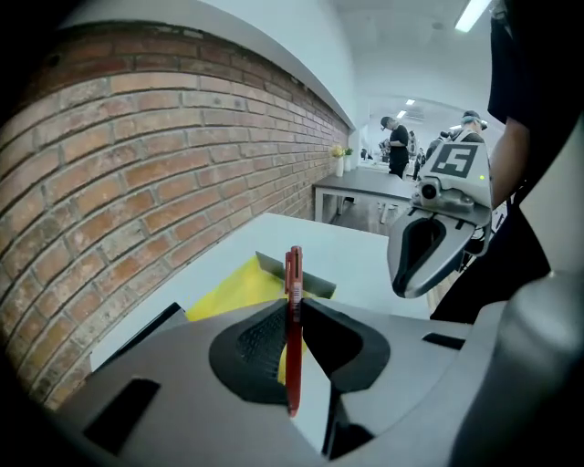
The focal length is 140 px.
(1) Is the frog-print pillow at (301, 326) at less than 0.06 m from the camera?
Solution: This image doesn't seem to have a frog-print pillow in it.
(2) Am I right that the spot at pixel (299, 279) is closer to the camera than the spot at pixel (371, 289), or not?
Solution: Yep.
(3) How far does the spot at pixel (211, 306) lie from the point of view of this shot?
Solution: It's 0.224 m away.
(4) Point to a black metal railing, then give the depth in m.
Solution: I'd need a view that shows the black metal railing, and this one doesn't.
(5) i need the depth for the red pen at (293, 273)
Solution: Close to 0.120 m.
